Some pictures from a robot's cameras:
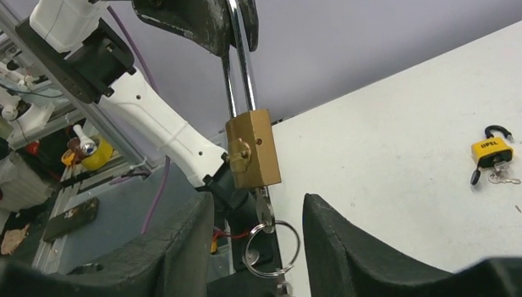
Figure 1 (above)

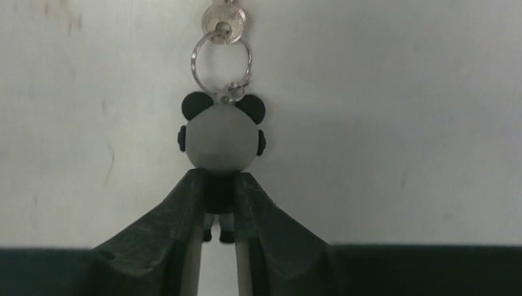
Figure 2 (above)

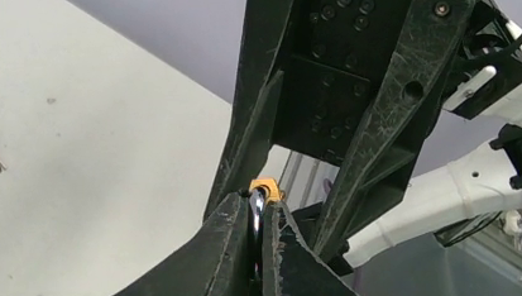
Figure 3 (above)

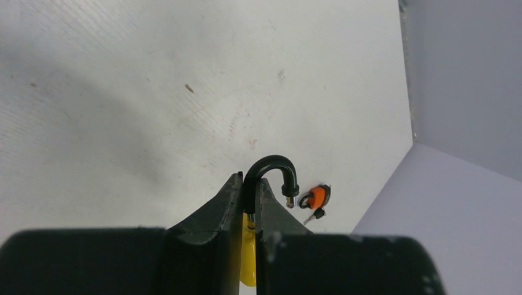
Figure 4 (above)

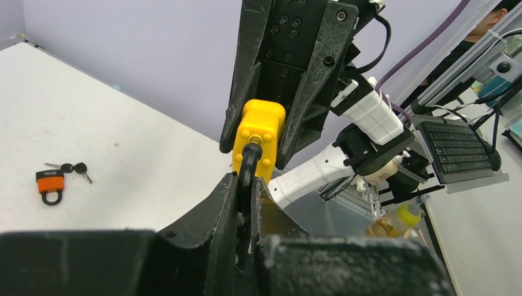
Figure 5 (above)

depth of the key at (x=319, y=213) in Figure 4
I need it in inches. ~22.8 in
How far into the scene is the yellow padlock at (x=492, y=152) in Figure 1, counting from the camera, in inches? ~21.2 in
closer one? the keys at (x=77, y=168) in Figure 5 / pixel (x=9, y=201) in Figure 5 pixel (x=9, y=201) in Figure 5
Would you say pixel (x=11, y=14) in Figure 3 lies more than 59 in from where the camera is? no
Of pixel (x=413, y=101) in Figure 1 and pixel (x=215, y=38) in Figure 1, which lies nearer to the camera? pixel (x=215, y=38) in Figure 1
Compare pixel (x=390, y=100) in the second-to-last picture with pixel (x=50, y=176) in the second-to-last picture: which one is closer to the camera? pixel (x=50, y=176) in the second-to-last picture
